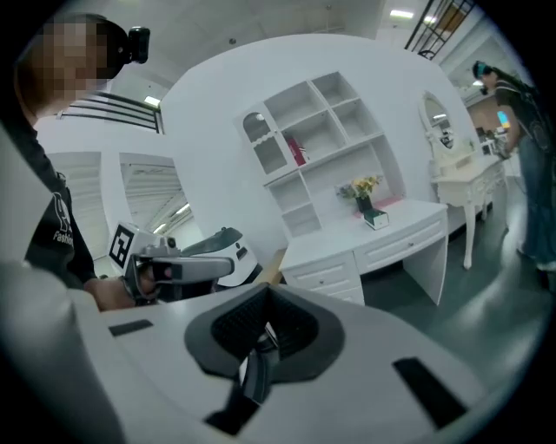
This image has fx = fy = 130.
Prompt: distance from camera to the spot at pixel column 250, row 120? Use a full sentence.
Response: From the lens, the spot at pixel column 250, row 120 is about 89.1 centimetres away.

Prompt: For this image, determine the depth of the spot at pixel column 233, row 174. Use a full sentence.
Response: The camera depth at the spot at pixel column 233, row 174 is 132.1 centimetres.

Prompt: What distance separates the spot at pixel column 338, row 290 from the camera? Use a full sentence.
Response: In this image, the depth of the spot at pixel column 338, row 290 is roughly 63.5 centimetres.

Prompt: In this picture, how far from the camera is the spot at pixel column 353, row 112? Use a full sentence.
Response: Relative to the camera, the spot at pixel column 353, row 112 sits at a depth of 82.4 centimetres.

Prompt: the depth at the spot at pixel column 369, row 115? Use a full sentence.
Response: The distance from the camera to the spot at pixel column 369, row 115 comes out to 67.9 centimetres.

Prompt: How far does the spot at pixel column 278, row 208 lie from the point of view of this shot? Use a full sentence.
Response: The distance from the camera to the spot at pixel column 278, row 208 is 102.1 centimetres.

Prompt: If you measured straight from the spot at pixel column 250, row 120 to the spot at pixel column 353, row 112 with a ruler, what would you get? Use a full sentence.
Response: The spot at pixel column 250, row 120 and the spot at pixel column 353, row 112 are 87.2 centimetres apart.

